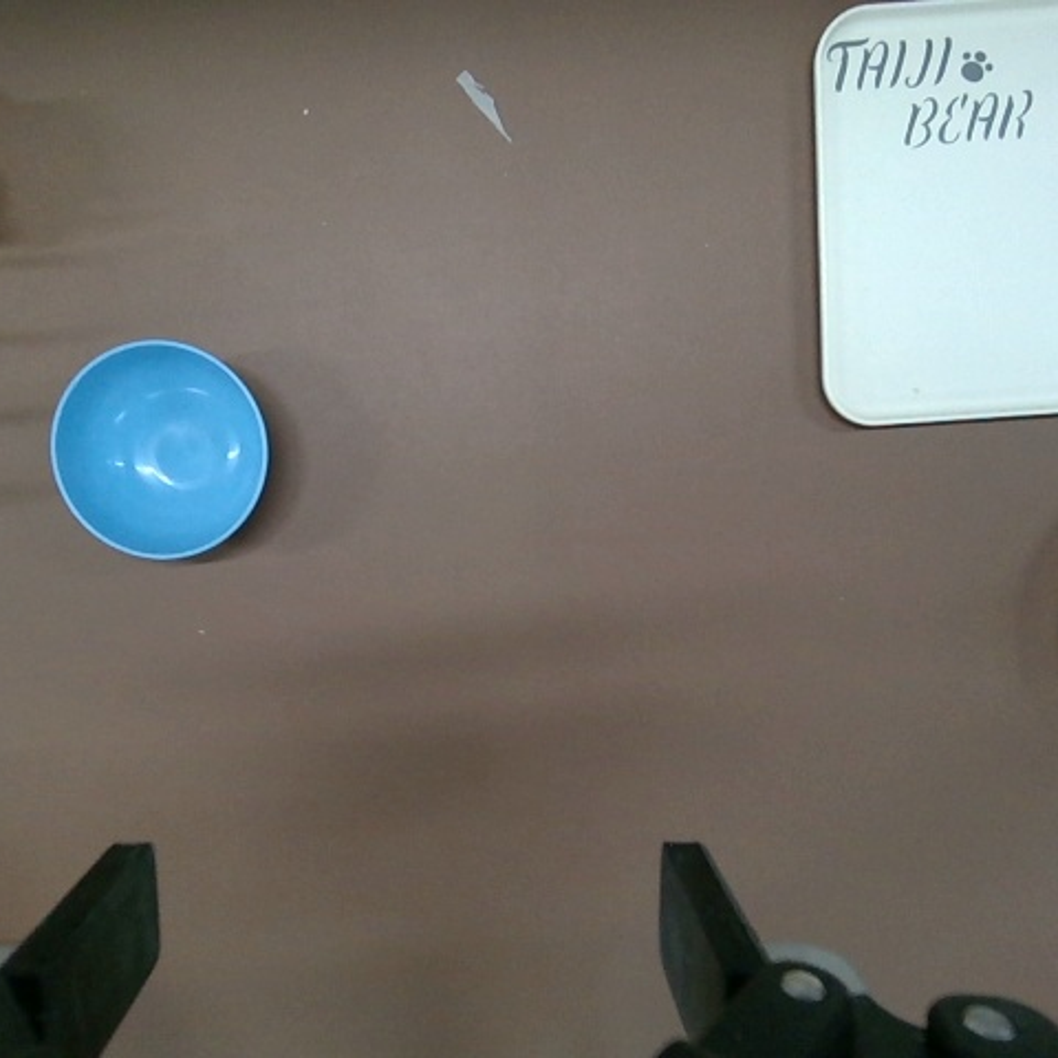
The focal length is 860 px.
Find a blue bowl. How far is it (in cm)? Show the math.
Position in the image: (157, 428)
Endpoints: (159, 340), (159, 558)
Span in pixels = 558 - 340 = 218 px
True span ≈ 13.6 cm
Depth = focal length · true span / span in pixels = 860 · 13.6 / 218 = 53.7 cm
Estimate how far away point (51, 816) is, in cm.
60.0
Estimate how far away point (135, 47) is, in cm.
54.8
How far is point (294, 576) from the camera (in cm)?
58.2
